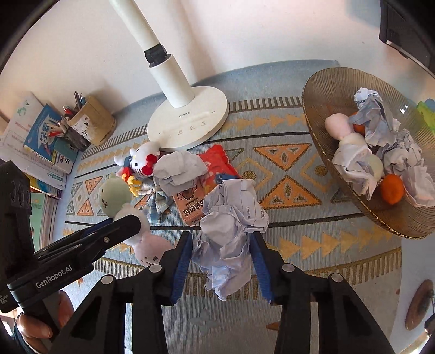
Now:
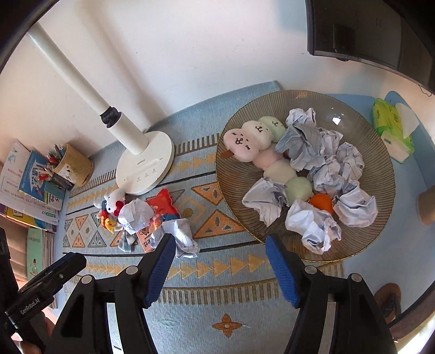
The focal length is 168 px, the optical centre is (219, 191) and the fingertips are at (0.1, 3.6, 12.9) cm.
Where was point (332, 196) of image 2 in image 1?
[402, 178]
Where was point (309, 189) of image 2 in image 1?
[381, 168]
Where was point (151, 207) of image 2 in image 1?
[203, 161]
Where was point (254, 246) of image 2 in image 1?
[329, 223]
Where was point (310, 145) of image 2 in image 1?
[386, 121]
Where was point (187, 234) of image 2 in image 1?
[255, 201]
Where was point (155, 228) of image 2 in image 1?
[206, 189]
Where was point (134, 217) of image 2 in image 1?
[181, 170]
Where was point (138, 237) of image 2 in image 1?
[176, 202]
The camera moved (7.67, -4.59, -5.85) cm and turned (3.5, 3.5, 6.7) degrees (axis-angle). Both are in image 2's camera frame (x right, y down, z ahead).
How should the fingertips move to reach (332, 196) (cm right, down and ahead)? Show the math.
In image 1: (402, 178)
Lens distortion: too large to triangulate
Depth by eye: about 19.6 cm
Right of the camera: about 15.7 cm
Down from the camera: about 0.7 cm
From the fingertips = (right, down, depth) - fingertips = (15.7, 0.7, 19.6) - (0.1, 3.6, 12.9) = (15.6, -2.9, 6.7) cm
Would the fingertips close on that exact spot? no
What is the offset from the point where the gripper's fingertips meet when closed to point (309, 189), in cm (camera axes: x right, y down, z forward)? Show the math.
In image 1: (381, 168)
Lens distortion: too large to triangulate
Depth by eye: about 21.7 cm
Right of the camera: about 13.0 cm
Down from the camera: about -0.3 cm
From the fingertips = (right, down, depth) - fingertips = (13.0, -0.3, 21.7) - (0.1, 3.6, 12.9) = (12.9, -3.9, 8.8) cm
Would the fingertips close on that exact spot? no
